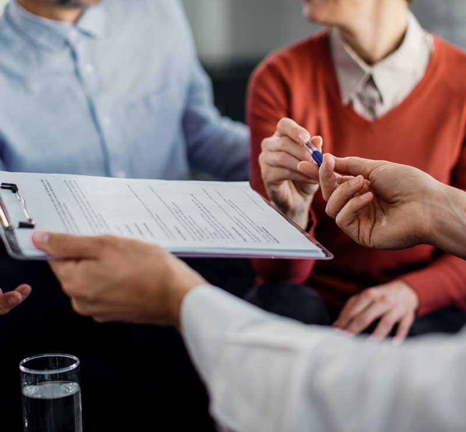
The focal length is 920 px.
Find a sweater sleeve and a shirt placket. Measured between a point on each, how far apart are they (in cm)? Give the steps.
Sweater sleeve: pixel (261, 129), depth ≈ 148.6 cm
Shirt placket: pixel (91, 98), depth ≈ 166.8 cm
Difference across the image ≈ 30.9 cm
Depth difference = 166.8 − 148.6 = 18.2 cm
Total distance = √(difference across the image² + depth difference²) = √(30.9² + 18.2²) = 35.9 cm
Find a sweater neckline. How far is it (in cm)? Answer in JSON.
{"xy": [396, 109], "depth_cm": 146.2}
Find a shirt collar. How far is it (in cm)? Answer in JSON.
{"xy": [382, 69], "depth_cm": 148.5}
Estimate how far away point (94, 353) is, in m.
1.63
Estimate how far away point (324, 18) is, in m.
1.46
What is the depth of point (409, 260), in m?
1.47
